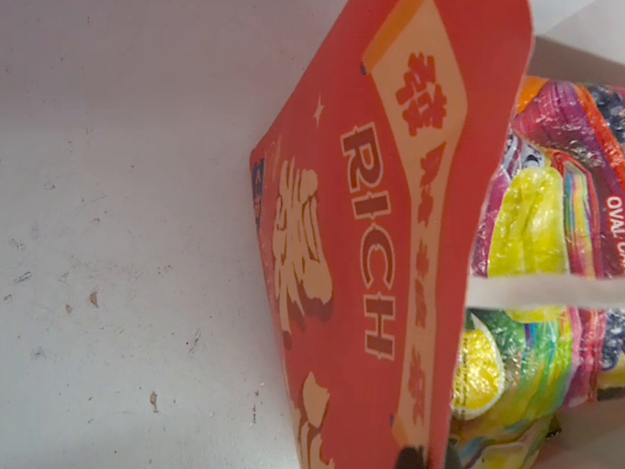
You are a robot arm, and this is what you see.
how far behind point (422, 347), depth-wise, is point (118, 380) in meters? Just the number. 0.220
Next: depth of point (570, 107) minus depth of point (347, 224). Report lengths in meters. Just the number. 0.022
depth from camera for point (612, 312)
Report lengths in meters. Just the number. 0.148
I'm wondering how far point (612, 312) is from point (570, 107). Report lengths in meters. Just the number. 0.068
